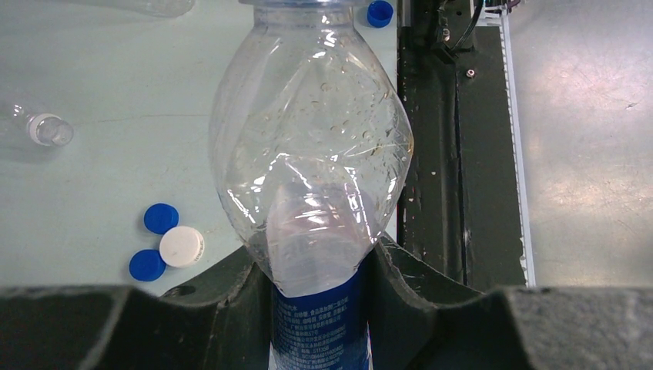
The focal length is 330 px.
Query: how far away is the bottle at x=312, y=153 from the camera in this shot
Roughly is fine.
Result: Approximately 4 in
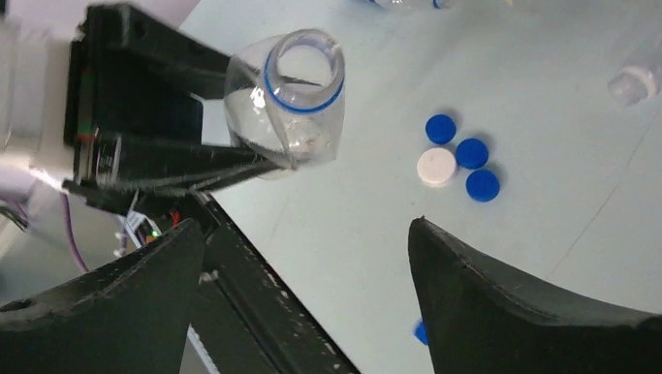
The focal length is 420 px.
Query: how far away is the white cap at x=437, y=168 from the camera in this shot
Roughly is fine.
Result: Approximately 17 in
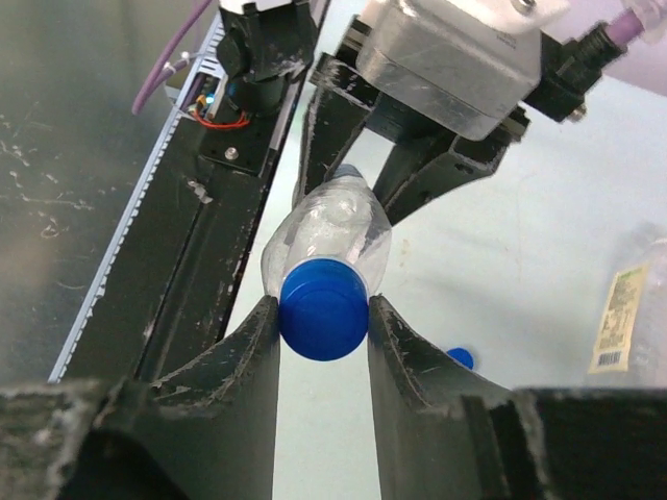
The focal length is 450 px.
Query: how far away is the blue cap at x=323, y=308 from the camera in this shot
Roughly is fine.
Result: Approximately 5 in
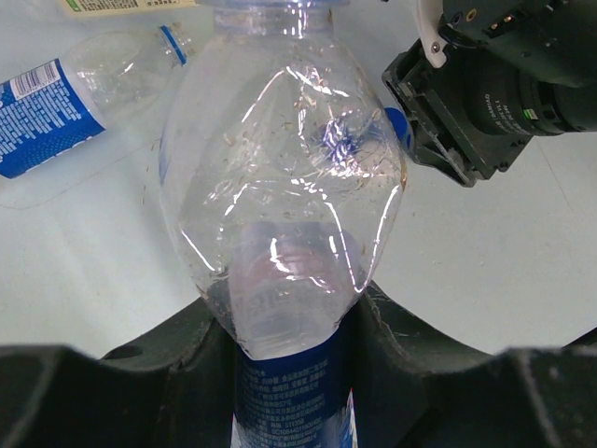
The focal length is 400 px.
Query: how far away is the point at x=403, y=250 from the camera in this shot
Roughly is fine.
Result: Approximately 13 in
